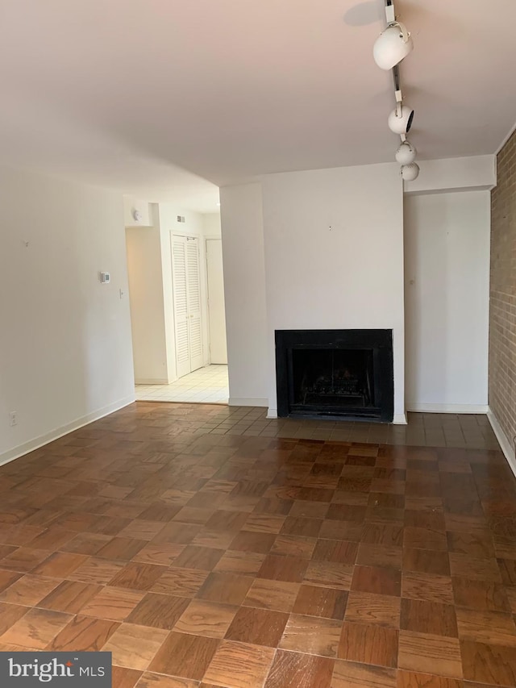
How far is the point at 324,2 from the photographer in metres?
1.86

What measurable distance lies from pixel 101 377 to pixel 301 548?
3.50 meters

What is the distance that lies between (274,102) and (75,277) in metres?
3.00

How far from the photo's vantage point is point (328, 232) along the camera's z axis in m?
4.85

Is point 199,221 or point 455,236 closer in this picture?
point 455,236

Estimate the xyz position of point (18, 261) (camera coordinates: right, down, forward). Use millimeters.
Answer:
(-2026, -697, 4344)

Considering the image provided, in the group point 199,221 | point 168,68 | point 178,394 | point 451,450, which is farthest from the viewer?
point 199,221

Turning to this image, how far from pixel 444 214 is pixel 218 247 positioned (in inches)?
170

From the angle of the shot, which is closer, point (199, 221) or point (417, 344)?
point (417, 344)

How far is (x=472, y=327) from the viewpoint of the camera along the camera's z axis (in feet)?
16.5

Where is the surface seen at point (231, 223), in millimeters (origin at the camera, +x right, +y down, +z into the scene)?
(-281, -1295, 5488)

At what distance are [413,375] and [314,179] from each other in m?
2.19

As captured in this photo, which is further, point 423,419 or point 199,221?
point 199,221

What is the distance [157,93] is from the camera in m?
2.69

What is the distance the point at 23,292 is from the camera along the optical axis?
440cm

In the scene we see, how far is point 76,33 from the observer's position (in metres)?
2.03

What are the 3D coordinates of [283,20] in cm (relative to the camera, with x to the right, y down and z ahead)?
(10, -125, 198)

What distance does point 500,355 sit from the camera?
14.1 feet

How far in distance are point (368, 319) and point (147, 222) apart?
11.6 feet

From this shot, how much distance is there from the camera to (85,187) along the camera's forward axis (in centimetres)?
523

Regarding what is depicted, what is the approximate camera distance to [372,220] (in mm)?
4723

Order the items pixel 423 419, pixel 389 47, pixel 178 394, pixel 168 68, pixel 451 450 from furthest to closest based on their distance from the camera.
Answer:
pixel 178 394 > pixel 423 419 > pixel 451 450 > pixel 168 68 > pixel 389 47

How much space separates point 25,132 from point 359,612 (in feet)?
11.1
